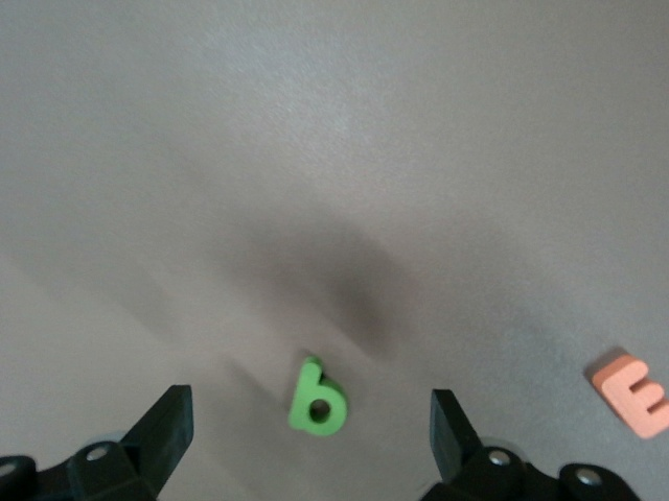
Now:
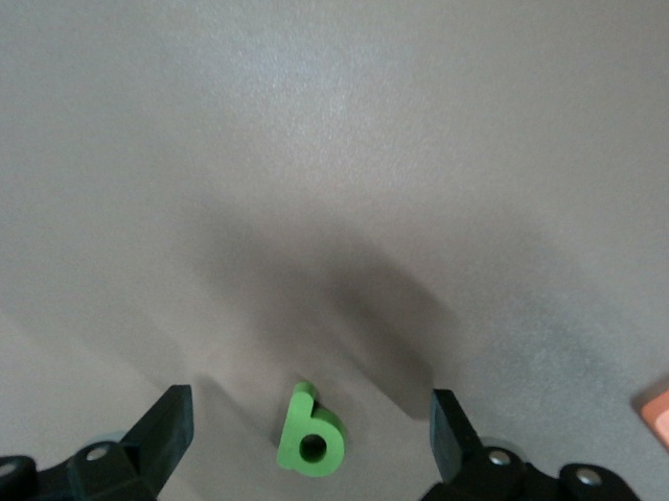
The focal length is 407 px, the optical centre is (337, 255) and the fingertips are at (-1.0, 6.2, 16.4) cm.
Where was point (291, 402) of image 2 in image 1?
[300, 372]
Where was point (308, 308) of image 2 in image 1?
[316, 294]
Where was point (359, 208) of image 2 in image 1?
[359, 210]
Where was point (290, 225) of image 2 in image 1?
[301, 225]
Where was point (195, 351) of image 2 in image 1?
[212, 327]
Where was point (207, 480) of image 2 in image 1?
[225, 443]
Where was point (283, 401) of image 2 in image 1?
[294, 371]
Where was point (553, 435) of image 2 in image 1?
[520, 400]
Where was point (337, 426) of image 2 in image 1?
[341, 392]
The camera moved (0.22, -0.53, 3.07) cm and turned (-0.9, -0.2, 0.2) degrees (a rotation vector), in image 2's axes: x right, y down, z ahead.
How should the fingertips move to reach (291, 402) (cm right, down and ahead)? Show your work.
Match in image 1: (300, 372)
Lens distortion: small
Without the rotation = (300, 372) rotated by (0.9, 0.2, -0.2) degrees = (302, 365)
Shift in y = 365 - 402 = -37 px
Pixels from centre = 365 - 255 = 110 px
Depth = (focal length × move down - pixels from centre × move ahead) / shift = (407 × (-0.53) - 110 × 3.07) / (-37) = (-215.71 - 337.7) / (-37) = -553.41 / (-37) = 15.0 cm
Right of the camera = (x - centre x) × depth / focal length = (291 - 337) × 15.0 / 407 = -1.7 cm
Down from the camera = (y - centre y) × depth / focal length = (402 - 255) × 15.0 / 407 = 5.4 cm
Offset = (right, down, depth) - fingertips = (-1.7, 5.4, 15.0) - (-1.0, 6.2, 16.4) = (-0.7, -0.8, -1.4) cm
Between the fingers? yes
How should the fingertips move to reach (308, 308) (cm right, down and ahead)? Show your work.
Match in image 1: (316, 294)
Lens distortion: small
Without the rotation = (316, 294) rotated by (0.9, 0.2, -0.2) degrees = (318, 288)
Shift in y = 288 - 308 = -20 px
Pixels from centre = 288 - 255 = 33 px
Depth = (focal length × move down - pixels from centre × move ahead) / shift = (407 × (-0.53) - 33 × 3.07) / (-20) = (-215.71 - 101.31) / (-20) = -317.02 / (-20) = 15.9 cm
Right of the camera = (x - centre x) × depth / focal length = (308 - 337) × 15.9 / 407 = -1.1 cm
Down from the camera = (y - centre y) × depth / focal length = (308 - 255) × 15.9 / 407 = 2.1 cm
Offset = (right, down, depth) - fingertips = (-1.1, 2.1, 15.9) - (-1.0, 6.2, 16.4) = (-0.1, -4.1, -0.5) cm
Between the fingers? no
